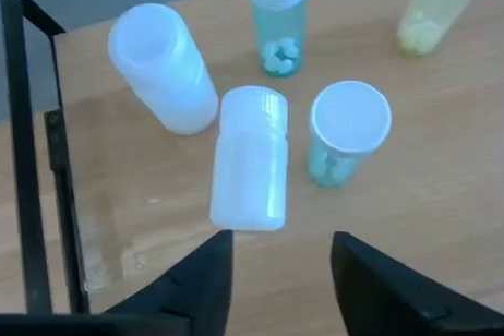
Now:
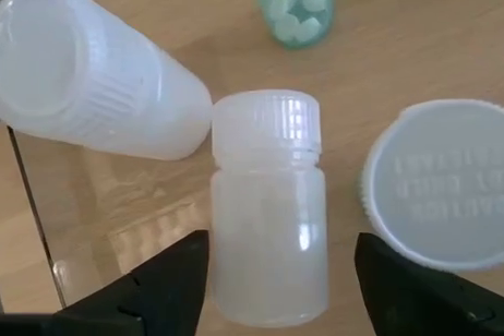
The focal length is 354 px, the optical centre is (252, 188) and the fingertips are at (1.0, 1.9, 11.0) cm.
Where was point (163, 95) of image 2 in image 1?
[198, 83]
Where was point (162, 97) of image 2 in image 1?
[197, 84]
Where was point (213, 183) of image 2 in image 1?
[217, 143]
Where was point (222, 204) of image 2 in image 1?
[221, 152]
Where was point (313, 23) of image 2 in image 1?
[289, 63]
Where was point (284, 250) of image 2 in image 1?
[261, 176]
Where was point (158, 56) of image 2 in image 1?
[200, 61]
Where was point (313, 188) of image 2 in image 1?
[281, 146]
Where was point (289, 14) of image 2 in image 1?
[274, 56]
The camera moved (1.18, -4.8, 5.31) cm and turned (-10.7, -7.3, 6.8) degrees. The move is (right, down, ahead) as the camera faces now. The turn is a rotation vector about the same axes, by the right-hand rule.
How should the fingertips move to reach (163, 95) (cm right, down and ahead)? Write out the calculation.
Same point in image 1: (198, 83)
Lens distortion: small
Without the rotation = (198, 83) rotated by (10.7, 7.3, -6.8) degrees = (224, 13)
Parallax in y = 13 - 95 = -82 px
Pixels from centre = 13 - 188 = -175 px
Depth = (focal length × move down - pixels from centre × move ahead) / parallax = (354 × (-4.8) - (-175) × 5.31) / (-82) = (-1699.2 - (-929.25)) / (-82) = -769.95 / (-82) = 9.4 cm
Right of the camera = (x - centre x) × depth / focal length = (163 - 252) × 9.4 / 354 = -2.4 cm
Down from the camera = (y - centre y) × depth / focal length = (95 - 188) × 9.4 / 354 = -2.5 cm
Offset = (right, down, depth) - fingertips = (-2.4, -2.5, 9.4) - (1.0, 1.9, 11.0) = (-3.4, -4.4, -1.6) cm
Between the fingers? no
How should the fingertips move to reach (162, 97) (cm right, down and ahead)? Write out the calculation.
Same point in image 1: (197, 84)
Lens distortion: small
Without the rotation = (197, 84) rotated by (10.7, 7.3, -6.8) degrees = (224, 15)
Parallax in y = 15 - 97 = -82 px
Pixels from centre = 15 - 188 = -173 px
Depth = (focal length × move down - pixels from centre × move ahead) / parallax = (354 × (-4.8) - (-173) × 5.31) / (-82) = (-1699.2 - (-918.63)) / (-82) = -780.57 / (-82) = 9.5 cm
Right of the camera = (x - centre x) × depth / focal length = (162 - 252) × 9.5 / 354 = -2.4 cm
Down from the camera = (y - centre y) × depth / focal length = (97 - 188) × 9.5 / 354 = -2.4 cm
Offset = (right, down, depth) - fingertips = (-2.4, -2.4, 9.5) - (1.0, 1.9, 11.0) = (-3.4, -4.3, -1.5) cm
Between the fingers? no
